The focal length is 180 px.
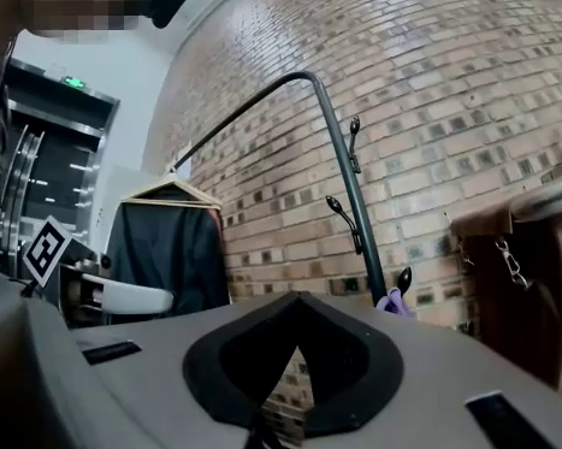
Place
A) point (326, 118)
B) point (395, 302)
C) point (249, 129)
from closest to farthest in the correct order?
point (395, 302) < point (326, 118) < point (249, 129)

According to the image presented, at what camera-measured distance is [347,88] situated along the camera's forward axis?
53.3 cm

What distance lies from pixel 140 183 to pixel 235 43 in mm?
1422

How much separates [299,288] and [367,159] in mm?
479

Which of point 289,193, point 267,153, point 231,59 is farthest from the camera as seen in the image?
point 231,59

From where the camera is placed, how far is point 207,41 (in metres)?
1.553

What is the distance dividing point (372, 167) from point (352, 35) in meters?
0.665

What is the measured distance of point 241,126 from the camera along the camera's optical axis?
2.825ft

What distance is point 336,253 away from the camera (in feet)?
1.784

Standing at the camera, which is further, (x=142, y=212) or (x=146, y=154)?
(x=146, y=154)

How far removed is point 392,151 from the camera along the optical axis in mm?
447

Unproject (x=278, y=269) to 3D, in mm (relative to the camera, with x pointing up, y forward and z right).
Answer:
(-164, 670, -10)

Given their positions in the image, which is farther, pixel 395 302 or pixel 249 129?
pixel 249 129

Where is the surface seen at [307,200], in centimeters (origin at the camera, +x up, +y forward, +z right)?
(8.2, 61.3, 9.0)

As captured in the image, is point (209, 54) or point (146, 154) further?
point (146, 154)

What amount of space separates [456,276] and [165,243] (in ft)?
3.257

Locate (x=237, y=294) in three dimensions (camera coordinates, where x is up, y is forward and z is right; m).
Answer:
(-0.308, 0.793, -0.192)

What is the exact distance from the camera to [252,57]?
90.7 centimetres

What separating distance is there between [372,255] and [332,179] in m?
0.350

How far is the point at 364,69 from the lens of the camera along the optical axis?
0.492 m

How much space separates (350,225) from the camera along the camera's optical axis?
0.302 metres

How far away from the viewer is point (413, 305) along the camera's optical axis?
0.406 meters

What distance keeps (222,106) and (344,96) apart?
827 mm
